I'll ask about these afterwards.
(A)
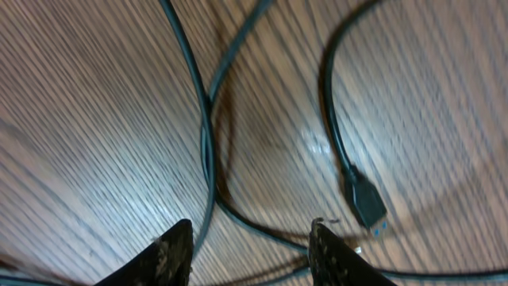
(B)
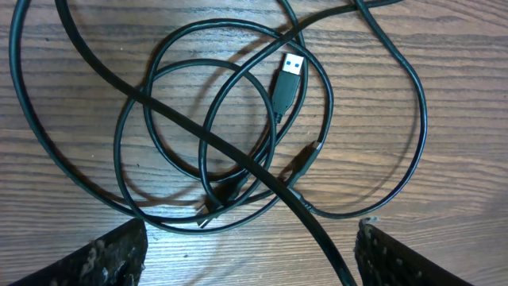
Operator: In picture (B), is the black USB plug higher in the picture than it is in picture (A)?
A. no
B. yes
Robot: B
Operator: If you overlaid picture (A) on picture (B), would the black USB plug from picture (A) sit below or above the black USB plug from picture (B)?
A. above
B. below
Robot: B
